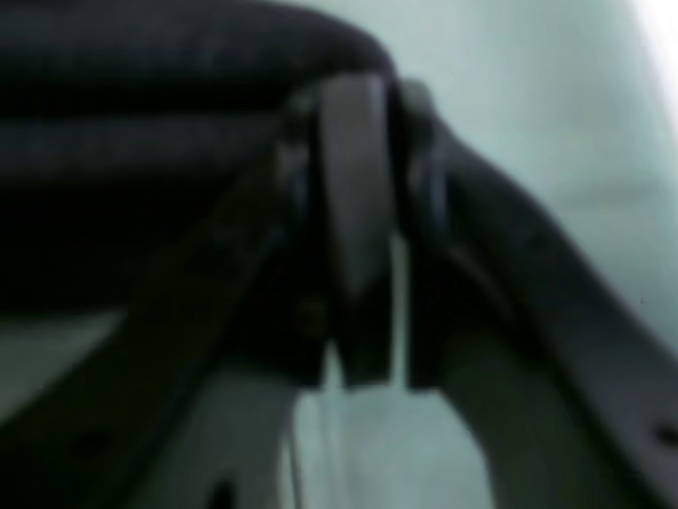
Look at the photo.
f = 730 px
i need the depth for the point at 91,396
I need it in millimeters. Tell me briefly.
The point at 91,396 sits 66mm from the camera.
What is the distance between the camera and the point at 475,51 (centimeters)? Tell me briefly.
The point at 475,51 has a depth from the camera of 26.5cm.
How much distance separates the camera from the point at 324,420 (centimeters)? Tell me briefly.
Measured from the camera, the point at 324,420 is 22.9cm away.
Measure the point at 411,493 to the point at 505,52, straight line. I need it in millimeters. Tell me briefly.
Between the point at 411,493 and the point at 505,52, the distance is 158mm.
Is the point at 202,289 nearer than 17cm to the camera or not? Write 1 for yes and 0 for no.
1
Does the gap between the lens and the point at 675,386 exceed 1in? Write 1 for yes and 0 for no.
1
